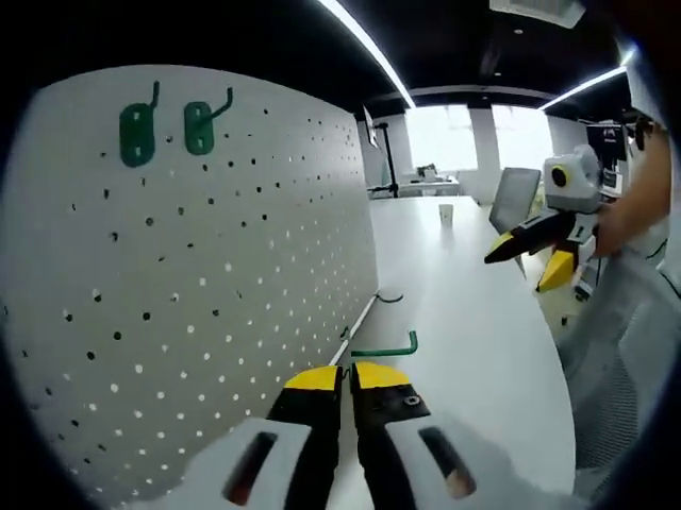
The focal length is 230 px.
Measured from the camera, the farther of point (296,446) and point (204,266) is point (204,266).
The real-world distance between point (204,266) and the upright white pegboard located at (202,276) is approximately 0.008 m.
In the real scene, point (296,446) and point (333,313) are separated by 0.270 m, point to point.
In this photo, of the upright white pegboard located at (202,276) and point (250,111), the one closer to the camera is the upright white pegboard located at (202,276).
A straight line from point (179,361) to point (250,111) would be 0.212 m long.
